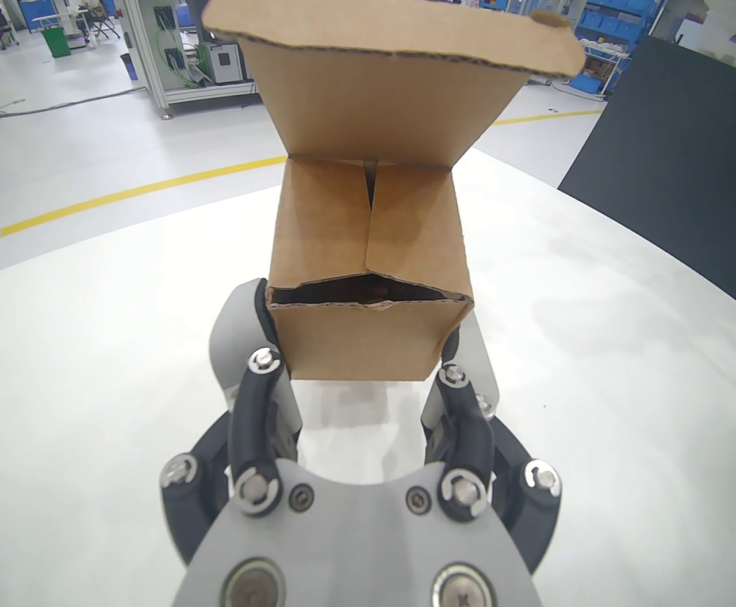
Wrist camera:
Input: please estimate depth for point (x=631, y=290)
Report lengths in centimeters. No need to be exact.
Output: It's roughly 27 cm from the lens.
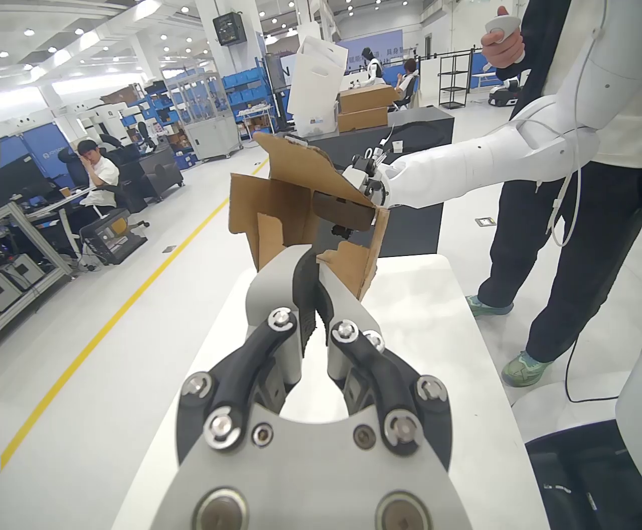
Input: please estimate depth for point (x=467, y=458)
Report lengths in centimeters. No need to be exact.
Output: It's roughly 31 cm from the lens.
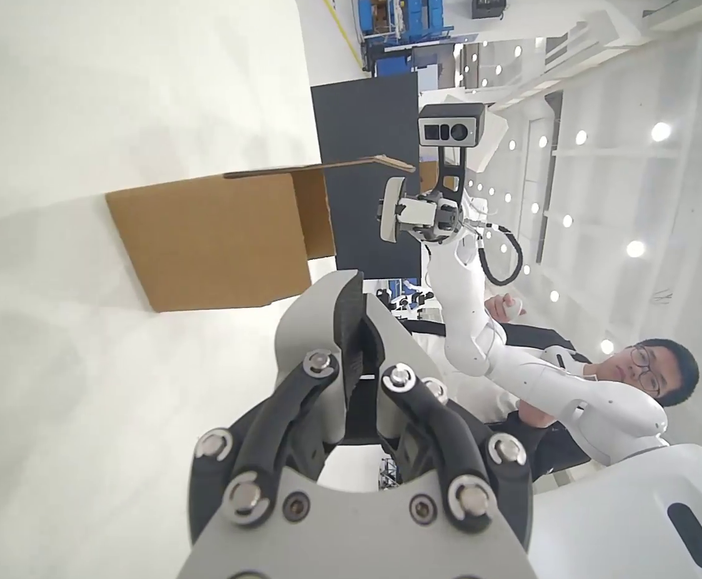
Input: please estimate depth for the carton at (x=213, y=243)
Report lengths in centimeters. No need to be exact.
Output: It's roughly 18 cm from the lens.
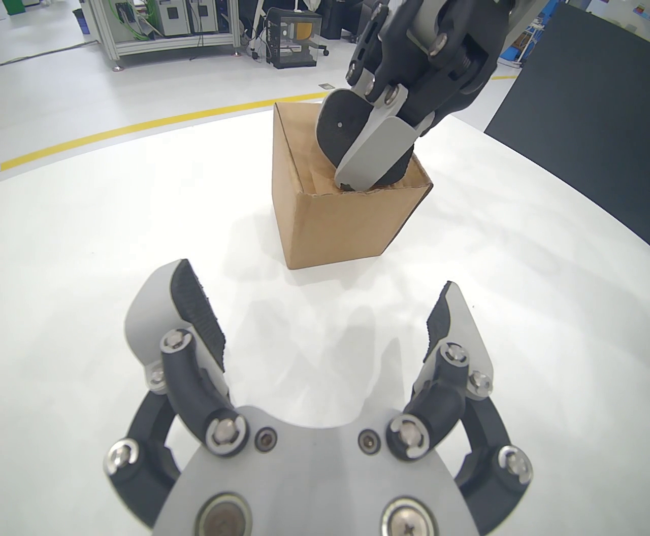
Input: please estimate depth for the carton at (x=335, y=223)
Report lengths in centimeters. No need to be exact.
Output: It's roughly 16 cm from the lens.
